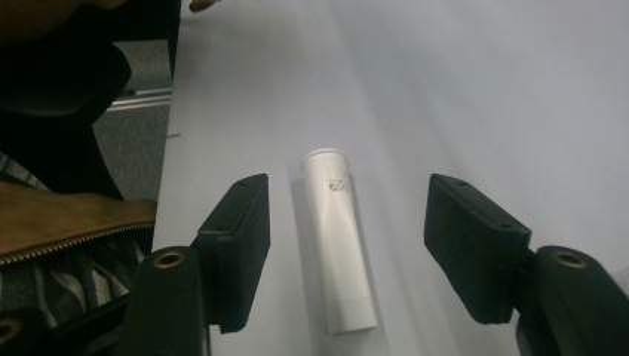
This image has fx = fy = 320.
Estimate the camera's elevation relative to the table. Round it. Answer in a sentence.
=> The camera is at 16 cm.
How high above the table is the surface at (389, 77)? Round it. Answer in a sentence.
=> It's 0 cm up.
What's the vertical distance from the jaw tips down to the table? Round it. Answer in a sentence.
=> The tips are 7 cm up.
